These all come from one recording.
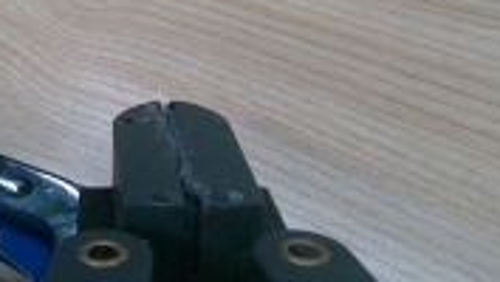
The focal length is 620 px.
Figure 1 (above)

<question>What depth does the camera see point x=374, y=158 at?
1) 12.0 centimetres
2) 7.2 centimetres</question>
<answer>1) 12.0 centimetres</answer>
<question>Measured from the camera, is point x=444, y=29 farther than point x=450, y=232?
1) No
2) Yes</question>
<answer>2) Yes</answer>
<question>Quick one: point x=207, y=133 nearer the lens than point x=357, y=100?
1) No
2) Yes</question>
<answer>2) Yes</answer>
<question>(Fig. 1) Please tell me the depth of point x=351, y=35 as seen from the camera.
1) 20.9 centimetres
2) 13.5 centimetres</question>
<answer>2) 13.5 centimetres</answer>
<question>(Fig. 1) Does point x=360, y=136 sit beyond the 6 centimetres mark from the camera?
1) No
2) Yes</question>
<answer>2) Yes</answer>
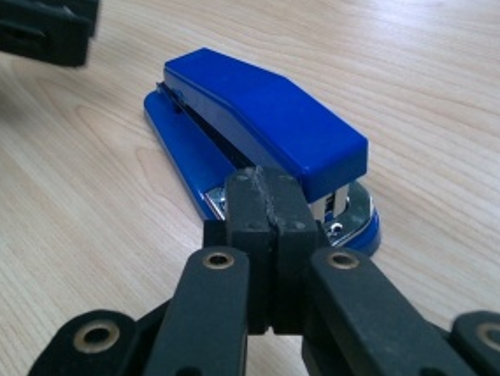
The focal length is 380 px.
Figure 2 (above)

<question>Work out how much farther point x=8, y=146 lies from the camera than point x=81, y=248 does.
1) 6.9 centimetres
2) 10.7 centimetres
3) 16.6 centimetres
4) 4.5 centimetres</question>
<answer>4) 4.5 centimetres</answer>
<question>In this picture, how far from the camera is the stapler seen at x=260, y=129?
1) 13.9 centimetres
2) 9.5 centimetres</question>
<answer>2) 9.5 centimetres</answer>
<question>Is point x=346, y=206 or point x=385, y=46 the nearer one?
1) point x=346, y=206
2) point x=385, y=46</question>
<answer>1) point x=346, y=206</answer>
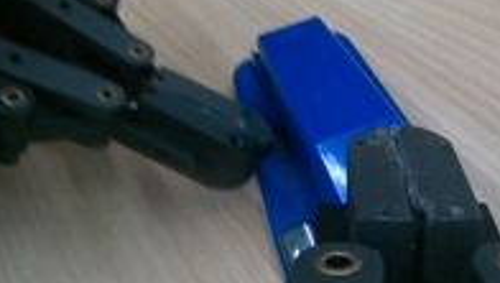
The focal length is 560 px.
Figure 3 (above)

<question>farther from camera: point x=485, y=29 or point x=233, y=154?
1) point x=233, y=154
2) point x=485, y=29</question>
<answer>2) point x=485, y=29</answer>
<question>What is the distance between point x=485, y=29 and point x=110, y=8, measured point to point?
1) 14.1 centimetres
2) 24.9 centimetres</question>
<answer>1) 14.1 centimetres</answer>
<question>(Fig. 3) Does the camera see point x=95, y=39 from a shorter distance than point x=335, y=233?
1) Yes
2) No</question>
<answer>2) No</answer>
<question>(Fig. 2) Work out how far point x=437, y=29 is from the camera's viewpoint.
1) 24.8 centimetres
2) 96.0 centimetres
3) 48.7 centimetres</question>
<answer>1) 24.8 centimetres</answer>
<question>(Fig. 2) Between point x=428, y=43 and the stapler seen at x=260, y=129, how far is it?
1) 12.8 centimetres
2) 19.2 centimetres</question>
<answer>2) 19.2 centimetres</answer>
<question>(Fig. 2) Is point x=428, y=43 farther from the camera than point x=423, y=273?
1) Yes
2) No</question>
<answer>1) Yes</answer>
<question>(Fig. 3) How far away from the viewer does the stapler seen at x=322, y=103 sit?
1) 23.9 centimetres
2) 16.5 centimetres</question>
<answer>2) 16.5 centimetres</answer>
